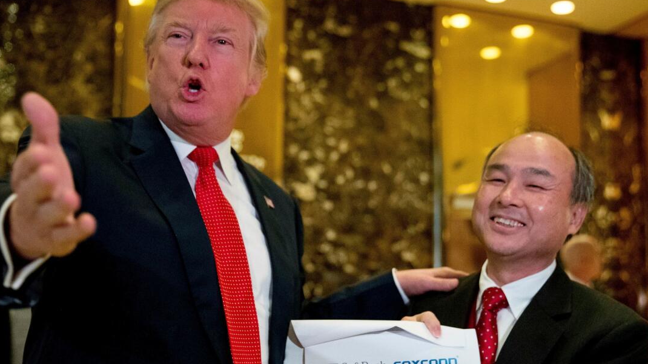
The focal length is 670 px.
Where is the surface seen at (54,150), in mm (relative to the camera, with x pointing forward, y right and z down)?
(894, -360, -42)

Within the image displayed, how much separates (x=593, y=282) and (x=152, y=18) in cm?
404

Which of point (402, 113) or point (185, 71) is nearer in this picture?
point (185, 71)

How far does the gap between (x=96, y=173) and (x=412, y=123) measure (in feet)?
10.7

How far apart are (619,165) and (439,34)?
5.71 feet

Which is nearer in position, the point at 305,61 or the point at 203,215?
the point at 203,215

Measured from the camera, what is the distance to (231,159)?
5.88 feet

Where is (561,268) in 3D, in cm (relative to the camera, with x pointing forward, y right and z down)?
(183, 64, 23)

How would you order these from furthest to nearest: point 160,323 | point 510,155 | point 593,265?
point 593,265, point 510,155, point 160,323

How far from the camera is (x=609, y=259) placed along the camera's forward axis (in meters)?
4.89

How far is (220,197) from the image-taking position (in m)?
1.55

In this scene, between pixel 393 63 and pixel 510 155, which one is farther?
pixel 393 63

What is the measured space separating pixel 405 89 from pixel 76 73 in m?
2.05

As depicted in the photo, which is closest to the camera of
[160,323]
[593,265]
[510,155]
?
[160,323]

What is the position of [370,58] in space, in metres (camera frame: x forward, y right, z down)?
(4.41, 0.31, -0.81)

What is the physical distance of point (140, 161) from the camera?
146 centimetres

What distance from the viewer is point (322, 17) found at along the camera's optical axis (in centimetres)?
433

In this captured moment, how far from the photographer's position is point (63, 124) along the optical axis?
4.54 feet

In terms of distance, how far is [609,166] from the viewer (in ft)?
16.3

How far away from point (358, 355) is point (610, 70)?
4.31m

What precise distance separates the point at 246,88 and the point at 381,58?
275 cm

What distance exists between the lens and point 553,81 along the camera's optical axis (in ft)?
15.5

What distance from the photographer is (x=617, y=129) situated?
5019mm
